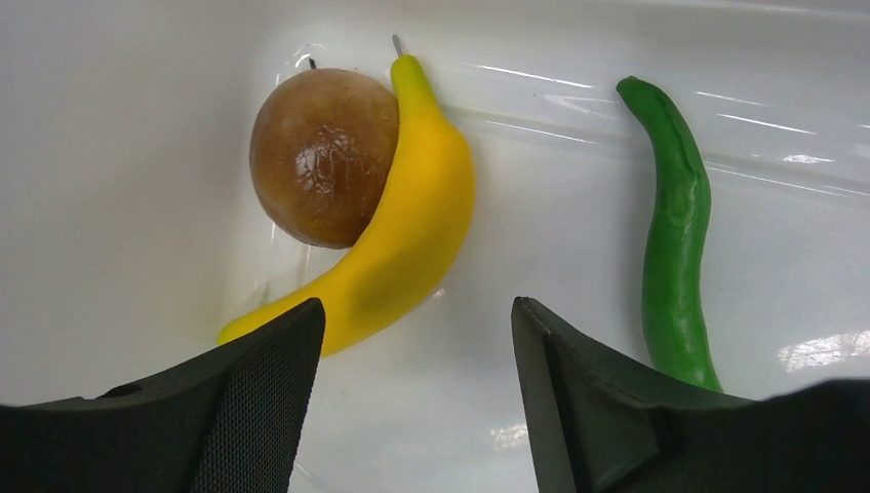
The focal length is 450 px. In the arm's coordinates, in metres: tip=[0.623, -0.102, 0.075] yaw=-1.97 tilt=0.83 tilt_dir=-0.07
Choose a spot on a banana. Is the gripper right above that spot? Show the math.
Banana: at (391, 269)
Where the gripper would land: (455, 285)
Offset right in the picture ≈ -0.014 m
Offset up in the picture ≈ 0.010 m
Picture right, in the arm's axes = (cos(yaw), sin(yaw)) = (cos(-1.97), sin(-1.97)) = (-0.389, -0.921)
Picture up, in the arm's axes = (-sin(yaw), cos(yaw)) = (0.921, -0.389)
Move = offset right * picture right + offset up * picture up = -0.014 * (-0.389, -0.921) + 0.010 * (0.921, -0.389) = (0.015, 0.009) m
Goal = tip + move = (0.623, -0.102) + (0.015, 0.009) = (0.638, -0.093) m
Length of the move = sqrt(0.015^2 + 0.009^2) = 0.017 m
Lined up (within 0.02 m)? 0.017 < 0.02, so yes
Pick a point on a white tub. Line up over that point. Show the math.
White tub: at (146, 252)
Where the gripper would land: (455, 285)
Offset right in the picture ≈ -0.112 m
Offset up in the picture ≈ 0.016 m
Picture right, in the arm's axes = (cos(yaw), sin(yaw)) = (cos(-1.97), sin(-1.97)) = (-0.389, -0.921)
Picture up, in the arm's axes = (-sin(yaw), cos(yaw)) = (0.921, -0.389)
Move = offset right * picture right + offset up * picture up = -0.112 * (-0.389, -0.921) + 0.016 * (0.921, -0.389) = (0.058, 0.097) m
Goal = tip + move = (0.623, -0.102) + (0.058, 0.097) = (0.681, -0.005) m
Length of the move = sqrt(0.058^2 + 0.097^2) = 0.113 m
Lined up before moving (within 0.02 m)? 0.113 >= 0.02, so no
